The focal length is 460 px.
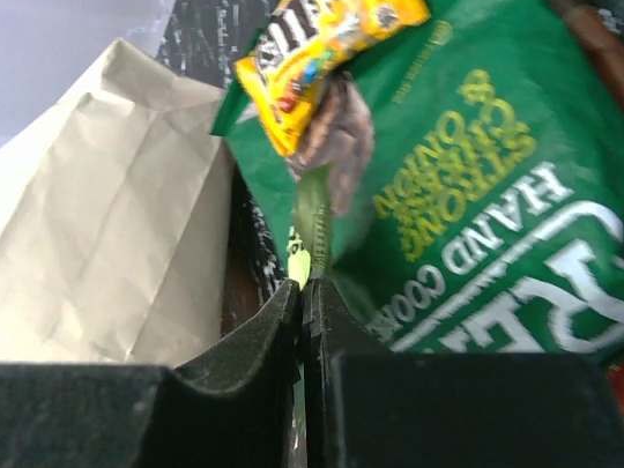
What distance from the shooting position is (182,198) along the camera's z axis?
0.399 m

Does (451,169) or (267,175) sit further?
(267,175)

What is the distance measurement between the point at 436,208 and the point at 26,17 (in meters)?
0.648

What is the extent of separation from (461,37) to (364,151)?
0.222 ft

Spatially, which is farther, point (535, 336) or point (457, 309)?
point (457, 309)

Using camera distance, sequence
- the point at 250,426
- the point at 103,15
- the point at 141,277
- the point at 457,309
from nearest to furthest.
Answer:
the point at 250,426 < the point at 457,309 < the point at 141,277 < the point at 103,15

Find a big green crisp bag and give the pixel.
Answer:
[503,185]

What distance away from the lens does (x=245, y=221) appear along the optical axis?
468mm

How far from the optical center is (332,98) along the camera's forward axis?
0.227 meters

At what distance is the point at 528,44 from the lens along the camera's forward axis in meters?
0.138

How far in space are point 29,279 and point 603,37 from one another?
38.4 cm

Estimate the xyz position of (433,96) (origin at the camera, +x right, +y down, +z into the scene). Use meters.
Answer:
(0.046, -0.052, 0.171)

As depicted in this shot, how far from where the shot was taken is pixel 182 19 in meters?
0.557

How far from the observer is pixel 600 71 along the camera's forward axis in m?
0.149

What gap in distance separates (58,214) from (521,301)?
13.56 inches

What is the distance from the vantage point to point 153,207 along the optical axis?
0.386 metres

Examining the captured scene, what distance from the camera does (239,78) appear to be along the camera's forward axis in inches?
10.68

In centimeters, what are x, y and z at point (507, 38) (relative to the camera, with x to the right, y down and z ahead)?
(6.3, -6.3, 14.3)
